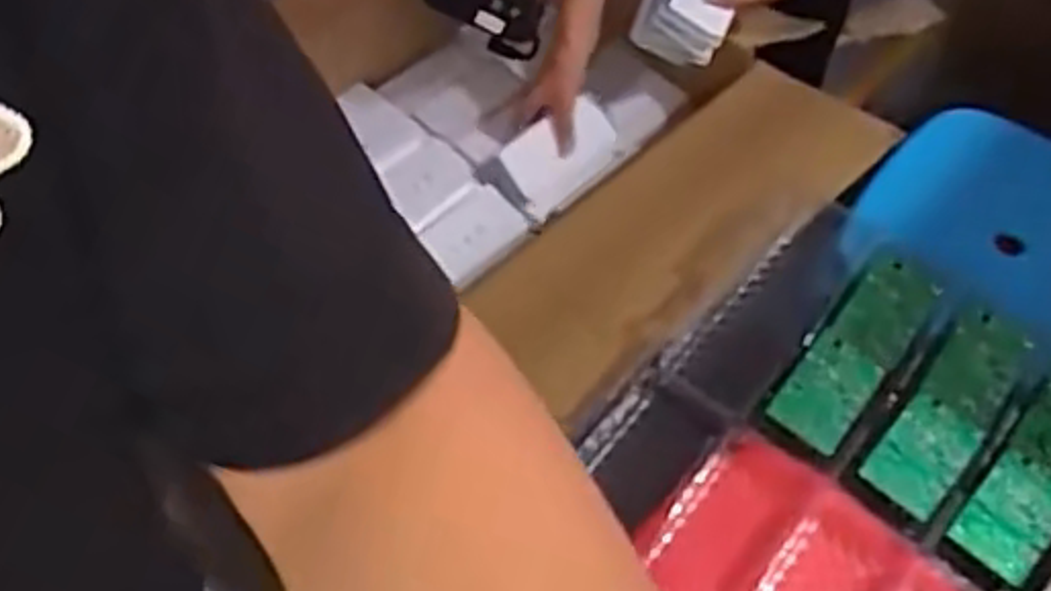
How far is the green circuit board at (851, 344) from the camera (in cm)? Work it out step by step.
Opposite edges: (915, 264), (791, 439)
Actual span ≈ 18.9 cm
Span in pixels = √((915 − 791)² + (439 − 264)²) = 214 px
Focal length ≈ 1150 px
Distance from the camera = focal length × actual span ÷ span in pixels = 1150 × 18.9 ÷ 214 = 101.6 cm
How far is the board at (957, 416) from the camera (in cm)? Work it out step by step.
Opposite edges: (1013, 323), (891, 504)
Actual span ≈ 18.3 cm
Span in pixels = √((1013 − 891)² + (504 − 323)²) = 218 px
Distance from the camera = focal length × actual span ÷ span in pixels = 1150 × 18.3 ÷ 218 = 96.5 cm
